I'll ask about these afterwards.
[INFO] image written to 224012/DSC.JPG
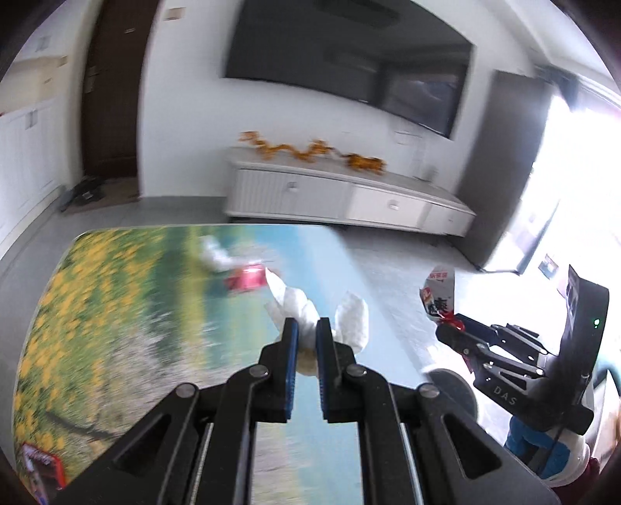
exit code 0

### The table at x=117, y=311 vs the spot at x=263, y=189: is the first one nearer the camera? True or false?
true

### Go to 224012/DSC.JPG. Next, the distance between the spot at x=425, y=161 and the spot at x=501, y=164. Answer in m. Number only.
0.7

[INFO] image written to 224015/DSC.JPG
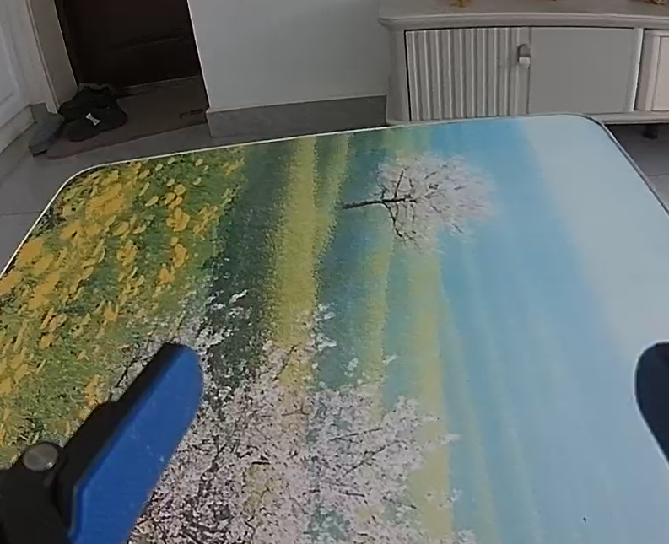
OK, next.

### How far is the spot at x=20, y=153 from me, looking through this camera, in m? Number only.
1.9

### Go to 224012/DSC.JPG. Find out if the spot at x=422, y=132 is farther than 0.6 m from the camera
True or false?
true

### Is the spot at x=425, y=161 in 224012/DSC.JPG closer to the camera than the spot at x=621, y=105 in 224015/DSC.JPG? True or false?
false

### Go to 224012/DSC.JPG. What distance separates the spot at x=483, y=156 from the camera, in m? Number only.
1.4

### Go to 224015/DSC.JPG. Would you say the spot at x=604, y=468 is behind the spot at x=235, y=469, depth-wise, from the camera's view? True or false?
false

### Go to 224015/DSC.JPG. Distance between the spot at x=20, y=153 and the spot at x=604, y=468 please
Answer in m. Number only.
2.3

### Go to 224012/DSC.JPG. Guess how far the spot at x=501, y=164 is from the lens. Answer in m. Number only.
1.3

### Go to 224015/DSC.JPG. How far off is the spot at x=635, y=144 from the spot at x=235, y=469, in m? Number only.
1.4

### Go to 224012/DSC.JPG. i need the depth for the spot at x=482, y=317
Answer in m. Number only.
1.2

